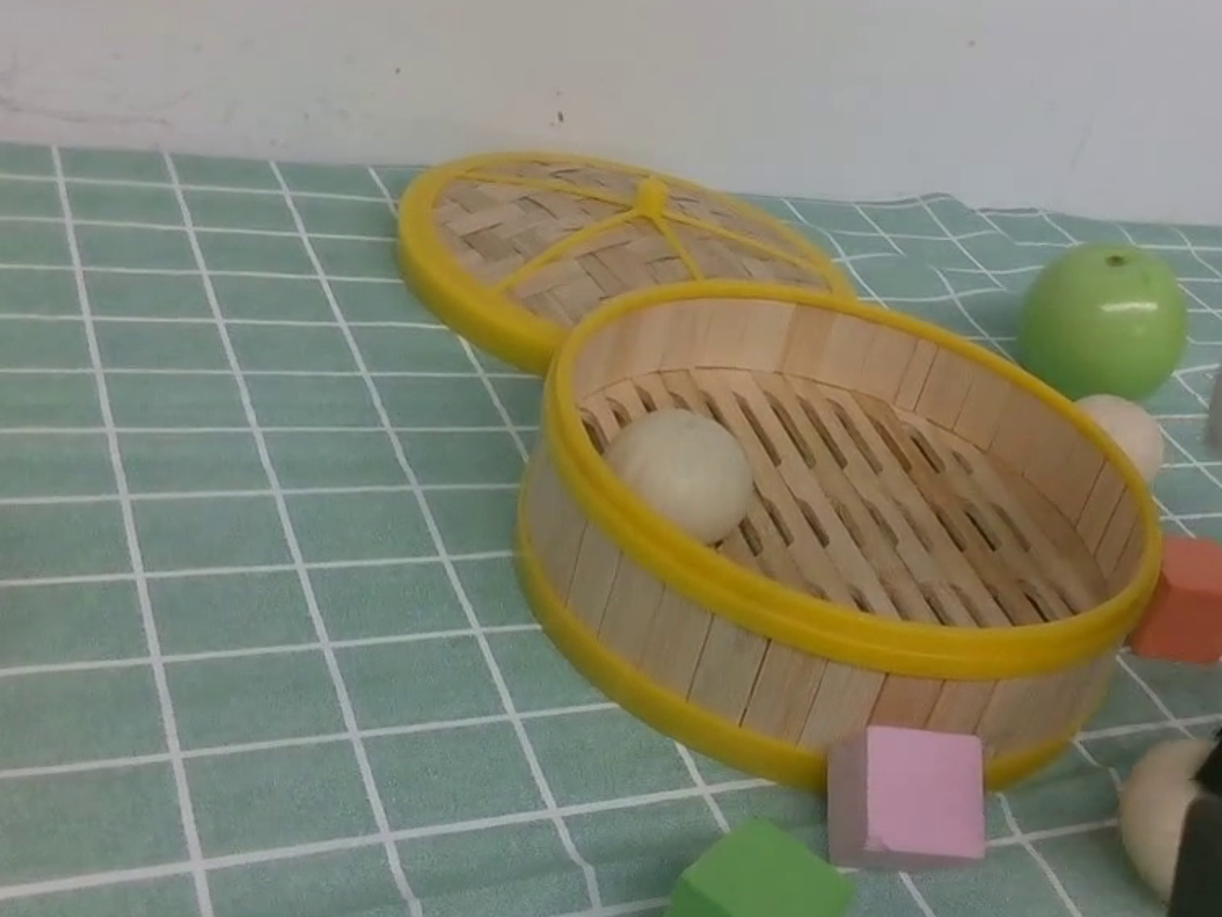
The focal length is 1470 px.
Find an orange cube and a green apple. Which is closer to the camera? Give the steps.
Orange cube: pixel (1188, 601), depth ≈ 54.8 cm
Green apple: pixel (1100, 322), depth ≈ 69.5 cm
Compare the depths: 54.8 < 69.5
Closer to the camera: orange cube
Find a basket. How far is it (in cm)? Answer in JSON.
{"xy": [796, 614], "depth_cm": 42.0}
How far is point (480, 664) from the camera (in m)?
0.460
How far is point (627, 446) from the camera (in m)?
0.480
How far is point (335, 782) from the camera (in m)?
0.406
